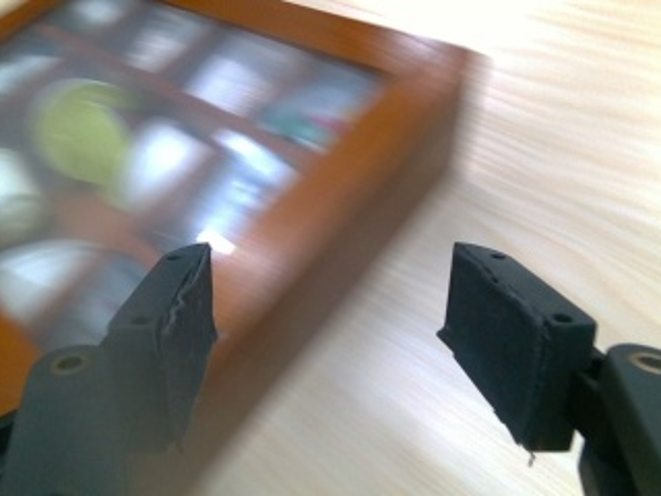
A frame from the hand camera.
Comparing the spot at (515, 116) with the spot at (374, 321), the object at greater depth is the spot at (515, 116).
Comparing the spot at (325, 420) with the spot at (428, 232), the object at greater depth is the spot at (428, 232).
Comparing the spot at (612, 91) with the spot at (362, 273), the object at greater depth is the spot at (612, 91).
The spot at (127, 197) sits 17.4 cm from the camera.
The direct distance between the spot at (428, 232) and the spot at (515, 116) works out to 8.3 cm.
